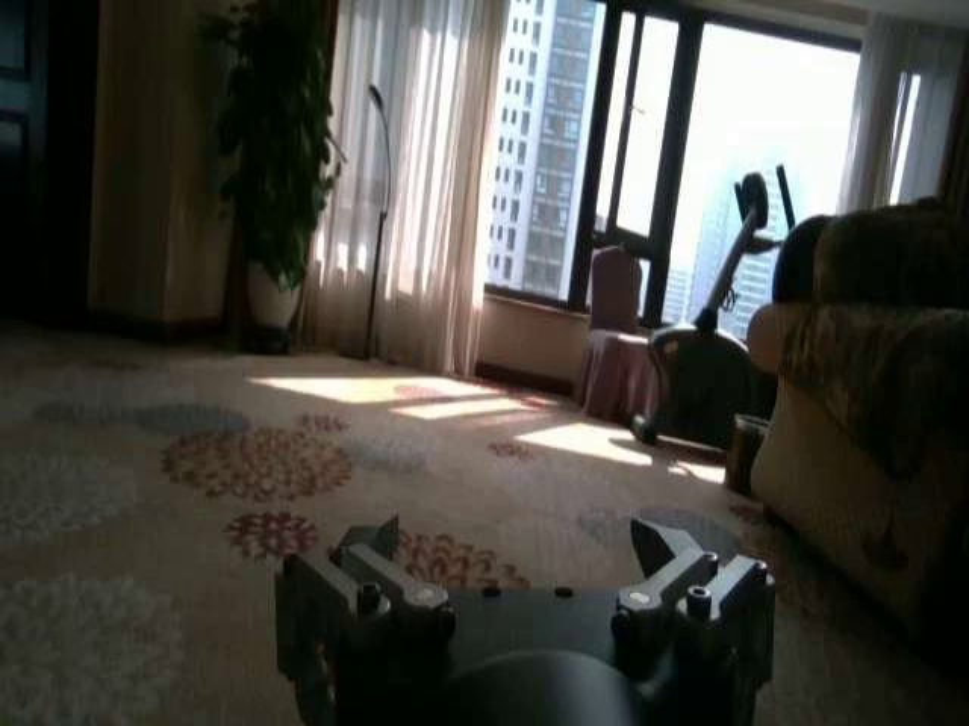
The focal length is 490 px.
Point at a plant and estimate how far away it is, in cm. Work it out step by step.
Position in the image: (274, 120)
Opposite edges: (220, 148), (333, 139)
Span in pixels = √((333 − 220)² + (148 − 139)²) = 113 px
Real span ≈ 64.6 cm
Depth = focal length × real span ÷ span in pixels = 490 × 64.6 ÷ 113 = 280.1 cm
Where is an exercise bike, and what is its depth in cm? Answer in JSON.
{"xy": [707, 371], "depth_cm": 288.2}
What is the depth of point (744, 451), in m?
2.226
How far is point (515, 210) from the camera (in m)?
3.754
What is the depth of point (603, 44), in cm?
369.0
